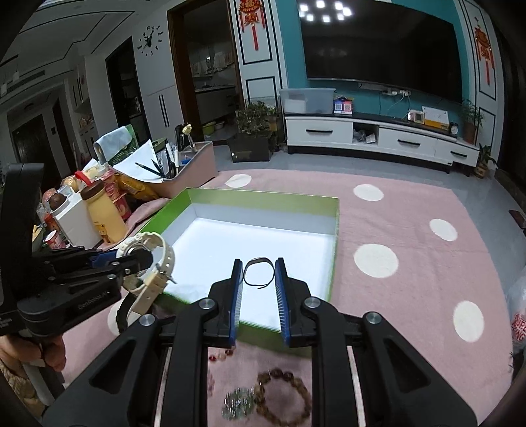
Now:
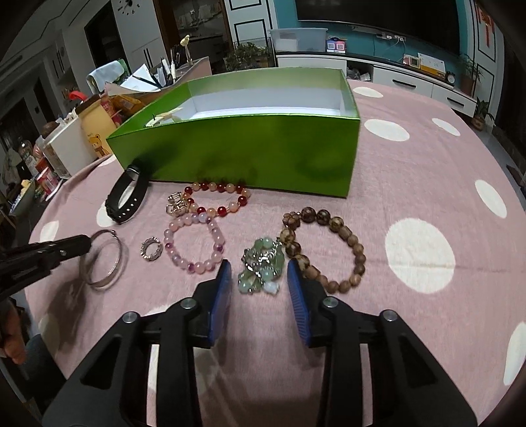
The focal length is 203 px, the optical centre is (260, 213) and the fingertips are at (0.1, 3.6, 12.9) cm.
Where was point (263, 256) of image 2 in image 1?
[238, 401]
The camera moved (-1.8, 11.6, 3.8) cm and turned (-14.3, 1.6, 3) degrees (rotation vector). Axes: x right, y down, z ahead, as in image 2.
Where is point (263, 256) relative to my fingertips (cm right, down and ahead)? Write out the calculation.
In image 1: (238, 401)
Lens distortion: too large to triangulate
Depth by eye: about 13.3 cm
Right of the camera = (x - centre x) * depth / focal length = (263 - 260) * 13.3 / 203 = 0.2 cm
Down from the camera = (y - centre y) * depth / focal length = (256 - 213) * 13.3 / 203 = 2.8 cm
Offset = (right, down, depth) - fingertips = (0.2, 2.8, 13.3) - (0.1, 3.6, 12.9) = (0.1, -0.8, 0.4) cm
Between the fingers? maybe
